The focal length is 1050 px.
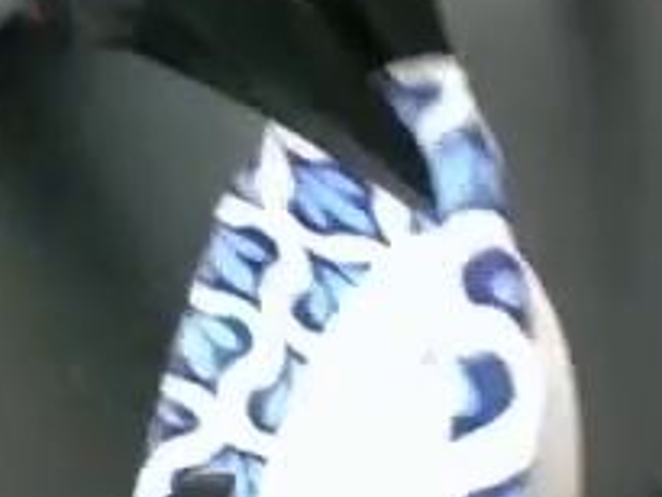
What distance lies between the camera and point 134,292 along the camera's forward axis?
16.81 inches

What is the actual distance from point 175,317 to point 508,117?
6.16 inches

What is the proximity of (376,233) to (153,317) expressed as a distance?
22.7 cm

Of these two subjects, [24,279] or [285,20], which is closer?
[285,20]

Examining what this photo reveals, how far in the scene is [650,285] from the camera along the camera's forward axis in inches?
14.25

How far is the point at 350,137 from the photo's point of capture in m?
0.16

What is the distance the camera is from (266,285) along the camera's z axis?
0.23 m

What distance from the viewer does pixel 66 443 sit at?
1.274 ft

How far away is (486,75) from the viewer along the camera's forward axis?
44.9 centimetres

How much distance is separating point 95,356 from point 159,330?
0.03 meters

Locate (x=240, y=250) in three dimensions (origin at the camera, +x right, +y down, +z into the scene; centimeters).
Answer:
(-2.0, 0.1, 23.4)

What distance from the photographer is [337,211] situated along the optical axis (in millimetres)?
211

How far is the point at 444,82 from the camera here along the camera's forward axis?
157 mm

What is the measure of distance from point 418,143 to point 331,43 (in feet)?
0.07

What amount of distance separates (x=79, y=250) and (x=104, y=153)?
0.184 ft

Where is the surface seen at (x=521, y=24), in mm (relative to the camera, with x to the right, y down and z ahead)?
(83, -97, 463)

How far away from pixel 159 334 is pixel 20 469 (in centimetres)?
7.3

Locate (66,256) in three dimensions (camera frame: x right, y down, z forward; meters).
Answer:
(-0.113, 0.004, 0.450)

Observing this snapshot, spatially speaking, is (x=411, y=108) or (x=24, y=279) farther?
(x=24, y=279)

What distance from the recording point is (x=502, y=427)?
13.2 cm
